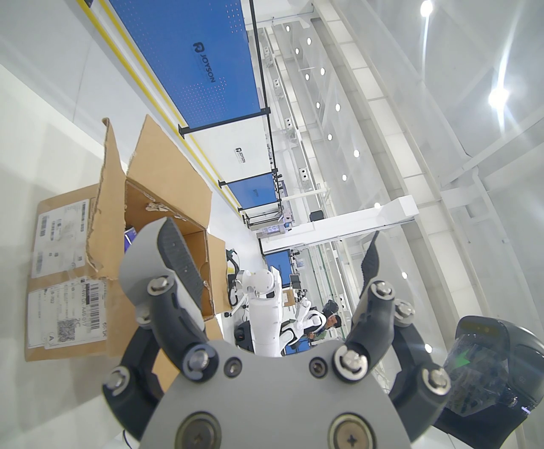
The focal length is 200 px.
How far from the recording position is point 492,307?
16.405 feet

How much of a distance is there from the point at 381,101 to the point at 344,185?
2838mm

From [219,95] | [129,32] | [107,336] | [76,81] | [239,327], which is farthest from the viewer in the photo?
[239,327]

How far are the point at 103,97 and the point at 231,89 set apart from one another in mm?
1215

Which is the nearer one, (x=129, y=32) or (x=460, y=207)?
(x=129, y=32)

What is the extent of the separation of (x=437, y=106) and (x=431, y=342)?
266.30 inches

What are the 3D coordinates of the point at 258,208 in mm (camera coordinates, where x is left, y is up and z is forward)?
(483, 376, 5005)

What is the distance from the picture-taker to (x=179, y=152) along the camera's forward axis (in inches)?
17.00

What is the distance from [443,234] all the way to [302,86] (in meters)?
7.336

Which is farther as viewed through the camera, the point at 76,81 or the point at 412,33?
the point at 412,33

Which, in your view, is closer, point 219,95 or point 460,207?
point 219,95

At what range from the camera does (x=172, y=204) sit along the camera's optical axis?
0.409m

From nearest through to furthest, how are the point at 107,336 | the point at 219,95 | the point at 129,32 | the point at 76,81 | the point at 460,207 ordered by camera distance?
the point at 107,336 → the point at 76,81 → the point at 129,32 → the point at 219,95 → the point at 460,207

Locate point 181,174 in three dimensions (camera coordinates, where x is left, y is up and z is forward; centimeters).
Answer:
(21.2, 10.9, 44.1)

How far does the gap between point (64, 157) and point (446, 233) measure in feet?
24.879

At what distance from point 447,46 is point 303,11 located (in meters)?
5.435

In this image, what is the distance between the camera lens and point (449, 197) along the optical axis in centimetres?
575.6

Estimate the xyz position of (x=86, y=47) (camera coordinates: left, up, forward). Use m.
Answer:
(1.242, 1.135, 1.169)

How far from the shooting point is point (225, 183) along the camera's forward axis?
3.610 meters

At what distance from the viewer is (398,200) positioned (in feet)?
19.180

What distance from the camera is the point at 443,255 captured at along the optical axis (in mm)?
5628

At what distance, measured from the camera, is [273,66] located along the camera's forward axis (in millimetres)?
7620

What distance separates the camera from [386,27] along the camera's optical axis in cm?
541.8
